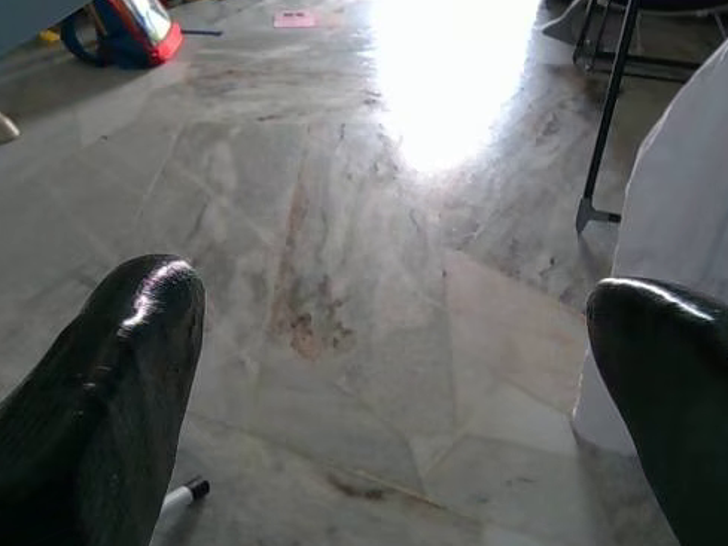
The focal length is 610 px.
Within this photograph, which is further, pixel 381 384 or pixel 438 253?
pixel 438 253

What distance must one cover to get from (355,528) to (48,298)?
68.0 cm

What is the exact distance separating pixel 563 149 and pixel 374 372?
2.712 feet

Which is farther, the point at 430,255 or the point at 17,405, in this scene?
the point at 430,255

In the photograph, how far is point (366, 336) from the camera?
1030 millimetres

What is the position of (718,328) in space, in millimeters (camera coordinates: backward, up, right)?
(-75, -7, 44)

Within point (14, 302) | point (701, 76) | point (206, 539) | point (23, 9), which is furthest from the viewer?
point (14, 302)

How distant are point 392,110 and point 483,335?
0.768 metres

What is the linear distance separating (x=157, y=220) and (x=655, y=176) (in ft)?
3.170

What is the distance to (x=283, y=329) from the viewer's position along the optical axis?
40.81 inches

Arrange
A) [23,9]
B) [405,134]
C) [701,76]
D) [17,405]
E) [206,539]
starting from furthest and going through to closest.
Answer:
[405,134], [206,539], [701,76], [23,9], [17,405]

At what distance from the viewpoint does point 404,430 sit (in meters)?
0.907

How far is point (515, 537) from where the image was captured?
80.6cm

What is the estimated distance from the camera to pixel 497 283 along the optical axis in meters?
1.130

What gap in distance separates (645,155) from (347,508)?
0.579 metres

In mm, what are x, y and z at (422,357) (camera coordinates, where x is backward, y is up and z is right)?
(-1002, -140, 96)

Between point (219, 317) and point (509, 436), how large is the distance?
20.38 inches

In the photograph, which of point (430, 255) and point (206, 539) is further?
point (430, 255)

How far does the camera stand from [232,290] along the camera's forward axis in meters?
1.097

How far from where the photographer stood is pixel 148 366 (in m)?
0.074

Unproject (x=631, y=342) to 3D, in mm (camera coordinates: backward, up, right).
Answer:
(-91, -11, 40)

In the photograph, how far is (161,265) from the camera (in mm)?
92

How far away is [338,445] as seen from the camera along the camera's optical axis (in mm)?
888
